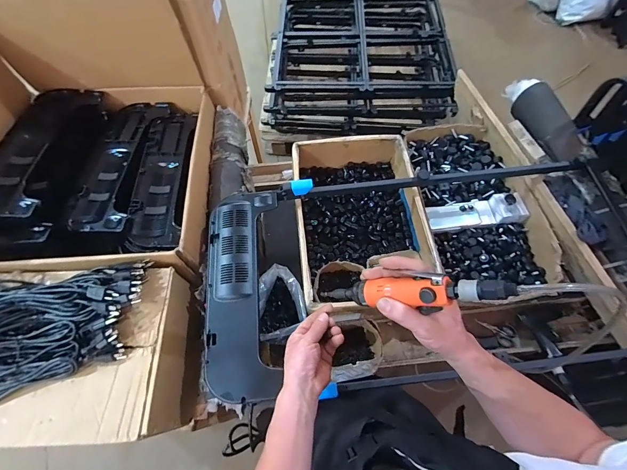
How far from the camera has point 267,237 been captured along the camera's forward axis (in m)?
1.065

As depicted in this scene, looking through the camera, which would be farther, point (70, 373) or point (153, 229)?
point (153, 229)

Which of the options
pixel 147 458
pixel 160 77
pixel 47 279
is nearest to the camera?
pixel 47 279

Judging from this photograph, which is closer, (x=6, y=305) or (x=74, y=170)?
(x=6, y=305)

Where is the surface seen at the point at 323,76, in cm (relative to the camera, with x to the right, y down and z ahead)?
(7.3, -111.7, 216.8)

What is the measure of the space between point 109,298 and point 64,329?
0.363 feet

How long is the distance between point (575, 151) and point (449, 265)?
19.34 inches

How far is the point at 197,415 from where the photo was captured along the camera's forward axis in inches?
31.42

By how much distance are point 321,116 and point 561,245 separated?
1441 mm

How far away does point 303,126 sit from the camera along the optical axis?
196.0 centimetres

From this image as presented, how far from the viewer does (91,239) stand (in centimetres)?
80.0

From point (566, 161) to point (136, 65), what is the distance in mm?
1291

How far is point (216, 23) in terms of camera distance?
3.021 ft

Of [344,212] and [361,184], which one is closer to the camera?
[361,184]

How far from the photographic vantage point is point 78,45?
0.868 meters

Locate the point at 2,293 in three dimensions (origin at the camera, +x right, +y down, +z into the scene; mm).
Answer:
(-634, 120, 628)

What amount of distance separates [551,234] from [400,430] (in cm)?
69.4

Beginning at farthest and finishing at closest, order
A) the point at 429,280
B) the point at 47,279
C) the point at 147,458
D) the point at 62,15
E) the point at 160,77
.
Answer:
the point at 147,458, the point at 160,77, the point at 62,15, the point at 47,279, the point at 429,280

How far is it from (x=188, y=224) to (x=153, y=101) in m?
0.546

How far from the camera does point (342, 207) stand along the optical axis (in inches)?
40.11

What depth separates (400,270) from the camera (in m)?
0.417

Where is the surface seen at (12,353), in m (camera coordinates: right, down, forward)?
(-0.602, 0.236, 0.616)

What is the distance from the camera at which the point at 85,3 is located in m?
0.775
